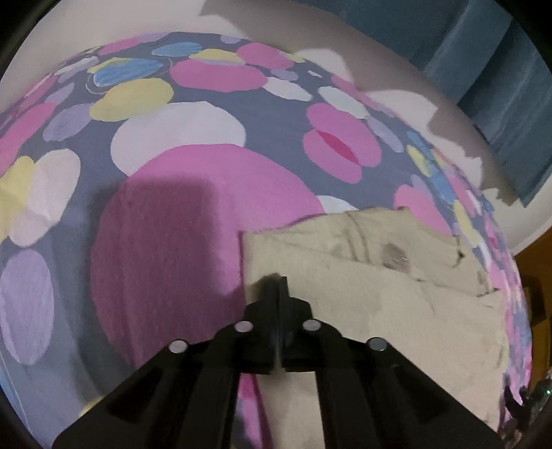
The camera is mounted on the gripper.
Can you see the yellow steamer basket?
no

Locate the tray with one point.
not in view

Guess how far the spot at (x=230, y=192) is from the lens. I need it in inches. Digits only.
5.5

